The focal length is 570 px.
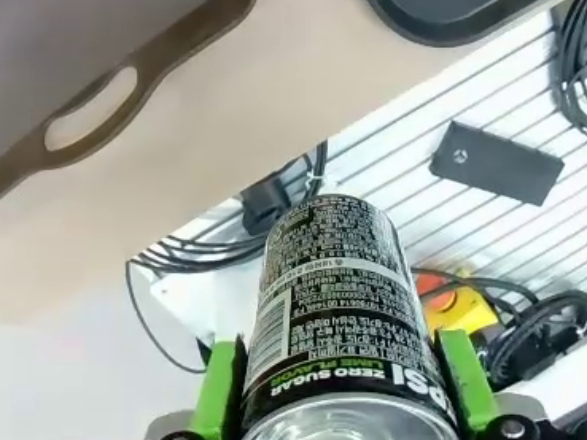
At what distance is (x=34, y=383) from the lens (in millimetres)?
1511

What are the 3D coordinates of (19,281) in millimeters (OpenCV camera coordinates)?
(-232, 53, 449)

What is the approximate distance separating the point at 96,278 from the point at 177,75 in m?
0.189

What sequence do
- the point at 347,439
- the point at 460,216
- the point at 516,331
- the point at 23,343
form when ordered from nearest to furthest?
1. the point at 347,439
2. the point at 460,216
3. the point at 516,331
4. the point at 23,343

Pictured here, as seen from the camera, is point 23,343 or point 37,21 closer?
point 37,21

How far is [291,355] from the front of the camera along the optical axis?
121 mm

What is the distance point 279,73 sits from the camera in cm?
37.5

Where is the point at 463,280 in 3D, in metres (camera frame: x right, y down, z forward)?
(0.200, 0.072, 0.652)

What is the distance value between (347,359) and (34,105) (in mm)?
331

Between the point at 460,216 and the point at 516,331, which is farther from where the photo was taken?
the point at 516,331

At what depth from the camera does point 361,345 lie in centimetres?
11.9

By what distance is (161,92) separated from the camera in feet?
1.223

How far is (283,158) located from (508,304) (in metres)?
0.427

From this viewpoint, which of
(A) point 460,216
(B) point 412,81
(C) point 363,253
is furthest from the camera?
(A) point 460,216

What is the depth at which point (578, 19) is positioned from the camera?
49.6 cm

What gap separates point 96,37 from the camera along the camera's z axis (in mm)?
344

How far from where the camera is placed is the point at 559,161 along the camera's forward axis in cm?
60.4

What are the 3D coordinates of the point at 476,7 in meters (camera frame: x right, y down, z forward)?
(0.124, -0.146, 0.359)

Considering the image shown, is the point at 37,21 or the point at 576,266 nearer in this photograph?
the point at 37,21

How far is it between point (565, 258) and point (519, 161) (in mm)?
190

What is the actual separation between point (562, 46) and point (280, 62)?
0.322 m

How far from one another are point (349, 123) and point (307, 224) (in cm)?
23.3

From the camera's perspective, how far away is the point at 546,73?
1.810 feet
